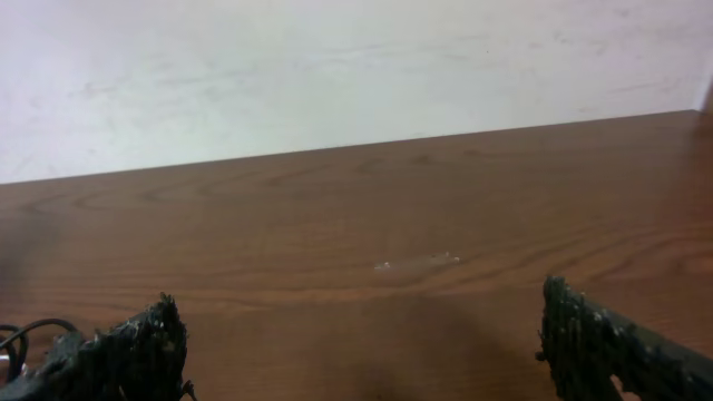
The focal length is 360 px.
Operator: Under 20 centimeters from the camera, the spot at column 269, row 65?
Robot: no
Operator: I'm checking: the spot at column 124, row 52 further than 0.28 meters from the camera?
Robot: yes
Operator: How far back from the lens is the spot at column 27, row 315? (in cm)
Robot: about 35.1 centimeters
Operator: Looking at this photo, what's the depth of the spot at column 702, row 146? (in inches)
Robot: about 19.0 inches
